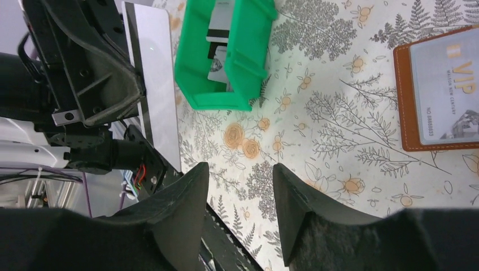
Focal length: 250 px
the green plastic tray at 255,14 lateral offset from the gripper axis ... 0.7 inches right
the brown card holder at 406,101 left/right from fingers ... 6.0 inches right
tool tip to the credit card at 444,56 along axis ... 4.2 inches
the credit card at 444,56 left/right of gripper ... Right
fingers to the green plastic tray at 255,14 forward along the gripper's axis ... 9.8 inches
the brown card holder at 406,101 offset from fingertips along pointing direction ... 3.4 inches
